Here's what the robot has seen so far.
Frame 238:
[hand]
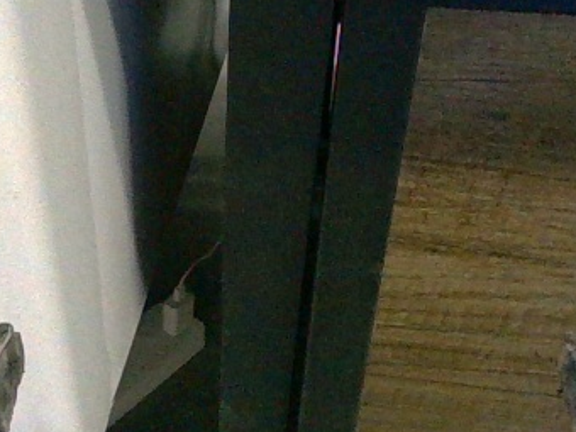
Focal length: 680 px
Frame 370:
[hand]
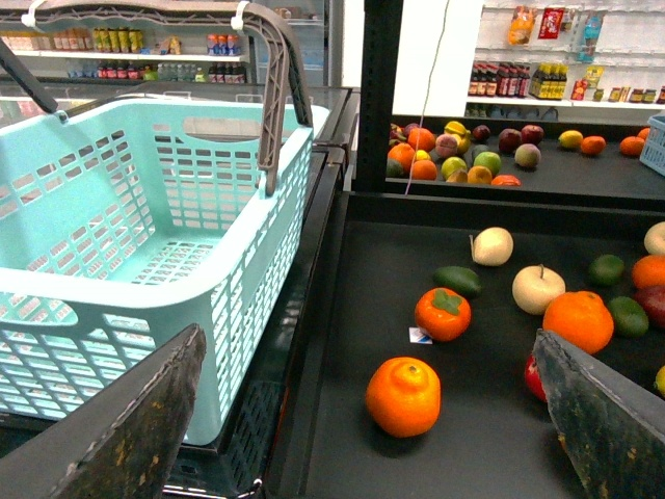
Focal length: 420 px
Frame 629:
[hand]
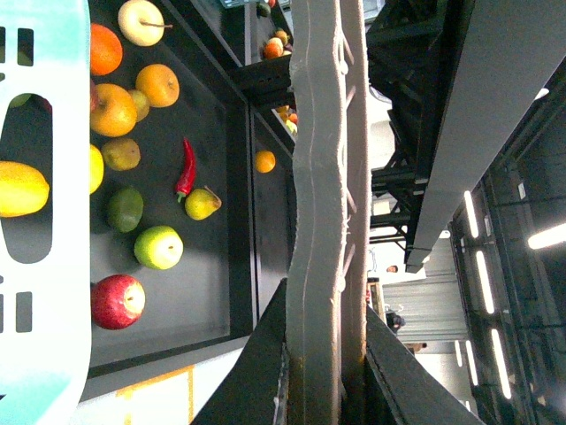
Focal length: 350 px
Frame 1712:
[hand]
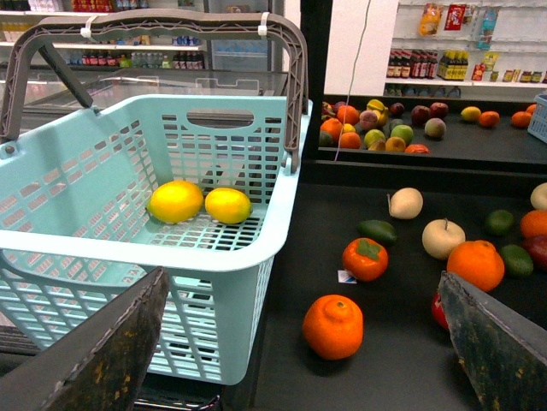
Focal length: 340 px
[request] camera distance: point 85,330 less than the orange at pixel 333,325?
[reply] Yes.
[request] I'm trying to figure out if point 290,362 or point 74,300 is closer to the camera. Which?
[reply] point 74,300
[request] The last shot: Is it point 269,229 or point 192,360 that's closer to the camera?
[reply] point 269,229
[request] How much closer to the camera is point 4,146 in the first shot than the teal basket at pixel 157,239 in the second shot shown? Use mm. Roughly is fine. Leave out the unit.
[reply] 355
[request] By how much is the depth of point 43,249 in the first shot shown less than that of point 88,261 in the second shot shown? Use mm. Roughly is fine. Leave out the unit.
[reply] 210
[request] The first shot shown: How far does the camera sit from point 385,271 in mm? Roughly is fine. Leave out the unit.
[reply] 288
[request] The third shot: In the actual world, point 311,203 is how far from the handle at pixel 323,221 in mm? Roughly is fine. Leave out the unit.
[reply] 4
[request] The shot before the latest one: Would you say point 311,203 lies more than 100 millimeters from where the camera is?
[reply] No.
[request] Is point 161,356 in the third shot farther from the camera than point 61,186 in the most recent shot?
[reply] Yes.
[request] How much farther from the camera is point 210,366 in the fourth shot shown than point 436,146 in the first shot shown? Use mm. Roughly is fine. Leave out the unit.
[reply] 48
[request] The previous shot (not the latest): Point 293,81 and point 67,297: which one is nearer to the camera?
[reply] point 293,81
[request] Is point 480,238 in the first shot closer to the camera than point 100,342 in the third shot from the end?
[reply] No.
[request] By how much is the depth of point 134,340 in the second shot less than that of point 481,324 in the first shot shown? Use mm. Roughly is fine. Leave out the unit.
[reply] 78
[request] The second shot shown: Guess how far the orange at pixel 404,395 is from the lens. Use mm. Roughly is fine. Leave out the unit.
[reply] 486
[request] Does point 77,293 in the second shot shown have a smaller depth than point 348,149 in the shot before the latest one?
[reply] No.
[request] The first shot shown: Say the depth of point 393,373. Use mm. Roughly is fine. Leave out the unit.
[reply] 321
